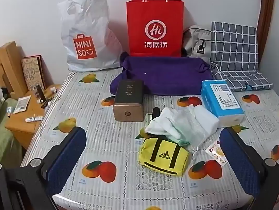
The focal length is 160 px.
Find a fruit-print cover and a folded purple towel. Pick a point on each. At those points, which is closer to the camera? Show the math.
Fruit-print cover: pixel (109, 152), depth ≈ 35.9 cm
Folded purple towel: pixel (161, 74), depth ≈ 63.4 cm
Comparison: 35.9 < 63.4
Closer: fruit-print cover
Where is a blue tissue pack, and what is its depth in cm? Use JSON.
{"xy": [222, 102], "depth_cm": 42.7}
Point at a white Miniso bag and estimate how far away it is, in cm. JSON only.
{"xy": [86, 37], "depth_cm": 53.5}
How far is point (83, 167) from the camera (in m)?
0.318
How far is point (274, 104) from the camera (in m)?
0.494
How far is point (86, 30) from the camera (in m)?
0.523
